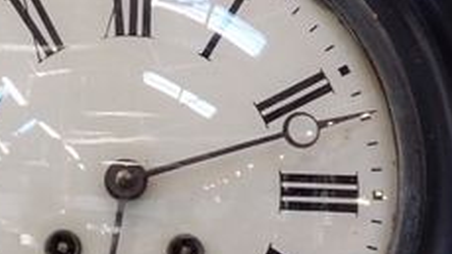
### Camera-to-minute hand range? Give it in centimeters. Format: JSON
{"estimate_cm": 51.6}

### Report the longest visible dimension of the minute hand. Give it in centimeters. Format: JSON
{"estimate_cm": 10.8}

### Q: distance between the minute hand @ (256, 142) and the white clock dial @ (126, 184)? Give it in centimeters. Format: JSON
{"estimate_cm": 6.3}

